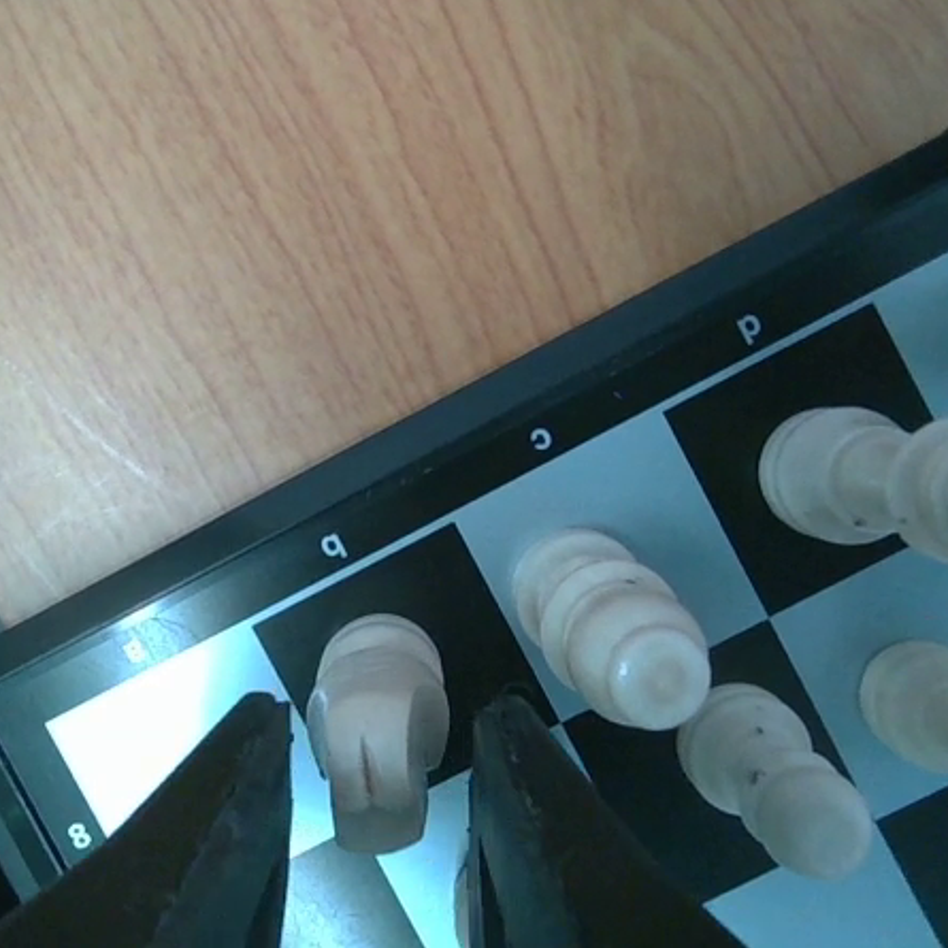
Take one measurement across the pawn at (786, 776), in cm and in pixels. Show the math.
Actual size ≈ 1.2 cm
Opposite edges: (742, 821), (813, 750)
Size in the image = √((813 − 742)² + (821 − 750)²) = 100 px
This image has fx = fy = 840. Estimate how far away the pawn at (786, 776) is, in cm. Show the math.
Depth = focal length × actual size ÷ size in the image = 840 × 1.2 ÷ 100 = 10.1 cm
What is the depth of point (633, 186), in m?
0.128
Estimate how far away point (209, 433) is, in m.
0.132
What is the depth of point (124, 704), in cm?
11.7
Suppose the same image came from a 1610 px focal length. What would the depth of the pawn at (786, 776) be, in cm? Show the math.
Depth = focal length × actual size ÷ size in the image = 1610 × 1.2 ÷ 100 = 19.3 cm
